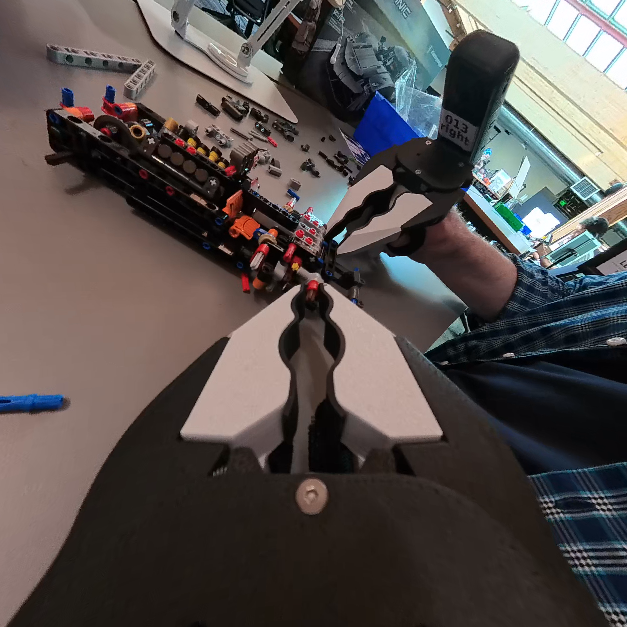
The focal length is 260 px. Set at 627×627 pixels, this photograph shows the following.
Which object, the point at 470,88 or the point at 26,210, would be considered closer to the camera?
the point at 26,210

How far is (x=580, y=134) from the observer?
4620 mm

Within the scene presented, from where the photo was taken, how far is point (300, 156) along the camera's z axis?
1.269 ft

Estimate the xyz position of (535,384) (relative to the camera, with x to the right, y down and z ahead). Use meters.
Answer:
(0.187, 0.060, 0.222)

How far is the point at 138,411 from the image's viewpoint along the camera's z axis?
11.2 cm

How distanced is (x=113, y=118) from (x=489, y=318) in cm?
45.5

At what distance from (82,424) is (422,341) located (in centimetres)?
28.6

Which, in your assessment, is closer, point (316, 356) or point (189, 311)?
point (189, 311)

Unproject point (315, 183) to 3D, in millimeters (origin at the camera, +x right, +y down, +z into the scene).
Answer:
(2, -180, 365)

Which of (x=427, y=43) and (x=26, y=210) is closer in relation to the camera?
(x=26, y=210)

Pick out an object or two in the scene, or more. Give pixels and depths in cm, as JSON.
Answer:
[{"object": "blue bin", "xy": [382, 127], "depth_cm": 63.0}]

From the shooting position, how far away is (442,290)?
429 mm

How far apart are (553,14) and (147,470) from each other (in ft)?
26.019

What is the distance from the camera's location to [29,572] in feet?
0.250

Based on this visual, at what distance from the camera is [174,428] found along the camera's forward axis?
2.55 inches

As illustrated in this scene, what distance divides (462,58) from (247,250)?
20.1 cm

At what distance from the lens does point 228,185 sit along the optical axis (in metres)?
0.175

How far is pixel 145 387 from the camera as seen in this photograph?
118 millimetres
